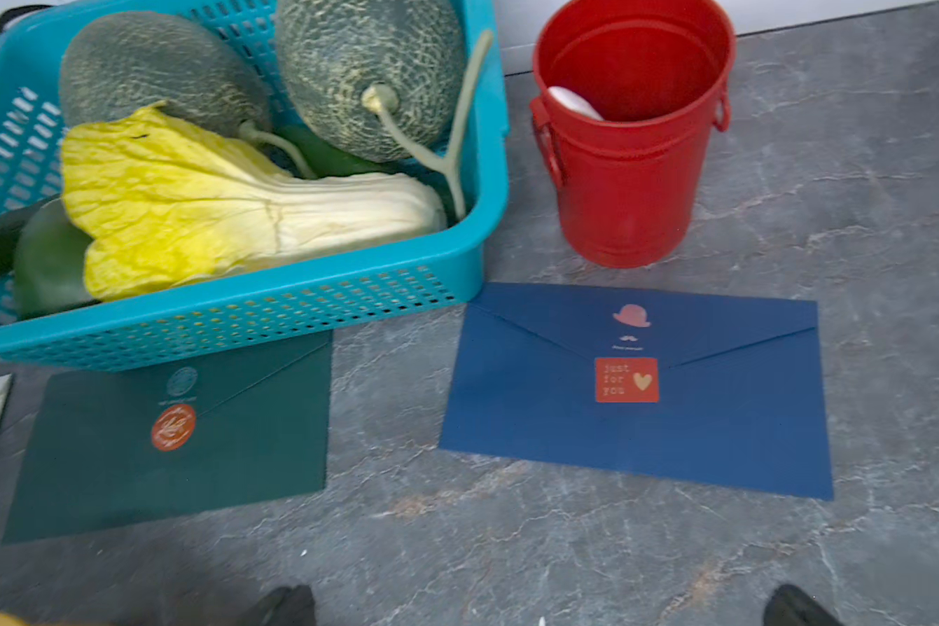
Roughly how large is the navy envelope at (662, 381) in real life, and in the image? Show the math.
Physical size ≈ 21.9 cm
Opposite edges: (458, 356), (824, 401)
Size in the image = sqrt((824 - 458)^2 + (401 - 356)^2) = 369 px
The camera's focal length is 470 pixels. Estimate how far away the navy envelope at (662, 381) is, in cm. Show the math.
Depth = focal length * physical size / size in the image = 470 * 21.9 / 369 = 27.9 cm
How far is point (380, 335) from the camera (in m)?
0.324
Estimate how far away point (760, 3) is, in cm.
38.4
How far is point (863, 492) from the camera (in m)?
0.247
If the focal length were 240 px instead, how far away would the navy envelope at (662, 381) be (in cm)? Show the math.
Depth = focal length * physical size / size in the image = 240 * 21.9 / 369 = 14.2 cm
